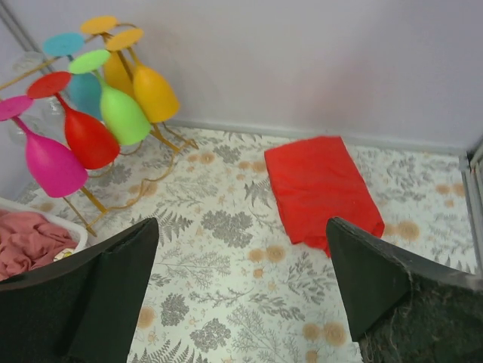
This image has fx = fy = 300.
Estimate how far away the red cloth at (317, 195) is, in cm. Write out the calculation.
Physical size ~ 20.2 cm
Edges: (278, 211), (361, 178)
Apparent size = sqrt((361 - 278)**2 + (211 - 178)**2) = 89 px
Depth = focal length * physical size / apparent size = 300 * 20.2 / 89 = 68.1 cm
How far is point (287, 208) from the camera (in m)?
0.64
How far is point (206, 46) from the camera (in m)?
0.69
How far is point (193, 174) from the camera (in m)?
0.78
